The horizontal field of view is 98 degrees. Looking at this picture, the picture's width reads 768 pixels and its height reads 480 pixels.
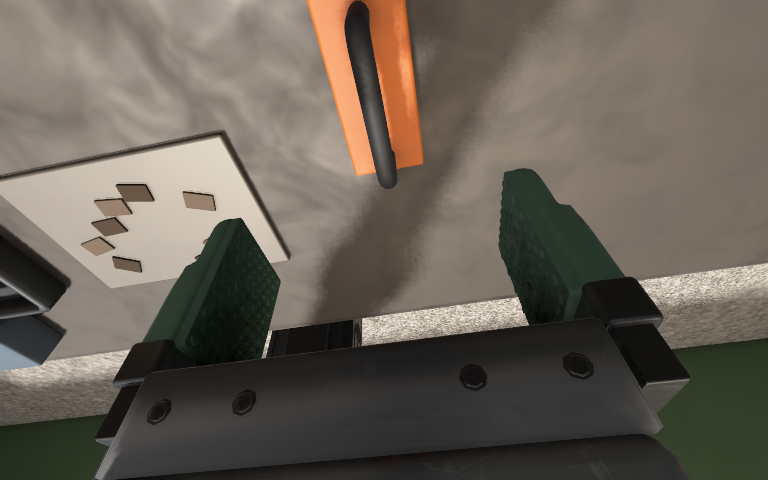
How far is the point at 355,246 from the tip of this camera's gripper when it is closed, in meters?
0.236

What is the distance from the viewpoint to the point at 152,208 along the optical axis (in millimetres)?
313

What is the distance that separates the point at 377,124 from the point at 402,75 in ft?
0.185

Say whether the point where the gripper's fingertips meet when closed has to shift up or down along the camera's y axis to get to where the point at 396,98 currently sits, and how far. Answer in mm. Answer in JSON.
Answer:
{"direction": "up", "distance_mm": 101}

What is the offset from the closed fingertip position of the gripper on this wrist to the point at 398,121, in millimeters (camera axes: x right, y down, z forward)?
(14, -89, 126)

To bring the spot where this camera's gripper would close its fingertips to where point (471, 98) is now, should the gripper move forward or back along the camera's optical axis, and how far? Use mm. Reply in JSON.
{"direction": "forward", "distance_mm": 130}

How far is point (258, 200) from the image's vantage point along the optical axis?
12.37 inches

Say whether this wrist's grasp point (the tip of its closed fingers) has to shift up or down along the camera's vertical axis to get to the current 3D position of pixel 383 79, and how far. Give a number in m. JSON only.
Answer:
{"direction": "up", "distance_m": 0.111}

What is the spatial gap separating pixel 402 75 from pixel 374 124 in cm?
5.7

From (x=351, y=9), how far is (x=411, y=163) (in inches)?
4.81

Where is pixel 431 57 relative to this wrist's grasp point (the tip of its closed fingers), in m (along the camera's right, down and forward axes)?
(0.037, -0.129, 0.109)

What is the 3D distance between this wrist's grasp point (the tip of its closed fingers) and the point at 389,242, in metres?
0.232

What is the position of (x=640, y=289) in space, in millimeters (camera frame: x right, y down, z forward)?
(54, 10, 71)

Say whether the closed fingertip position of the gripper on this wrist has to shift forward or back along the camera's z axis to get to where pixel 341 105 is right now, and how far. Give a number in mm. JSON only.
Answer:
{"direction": "forward", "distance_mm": 116}

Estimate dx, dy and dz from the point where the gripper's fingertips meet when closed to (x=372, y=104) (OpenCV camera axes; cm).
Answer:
(-0.4, -7.7, 6.5)

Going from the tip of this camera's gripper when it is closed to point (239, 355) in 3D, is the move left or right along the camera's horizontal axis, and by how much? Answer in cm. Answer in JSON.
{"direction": "left", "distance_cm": 4.4}

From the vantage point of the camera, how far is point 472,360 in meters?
0.061

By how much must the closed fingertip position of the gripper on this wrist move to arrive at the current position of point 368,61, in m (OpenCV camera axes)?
(-0.006, -0.094, 0.050)

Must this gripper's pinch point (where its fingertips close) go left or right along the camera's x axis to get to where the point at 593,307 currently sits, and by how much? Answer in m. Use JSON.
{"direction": "right", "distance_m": 0.047}

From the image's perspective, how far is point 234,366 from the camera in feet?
0.229
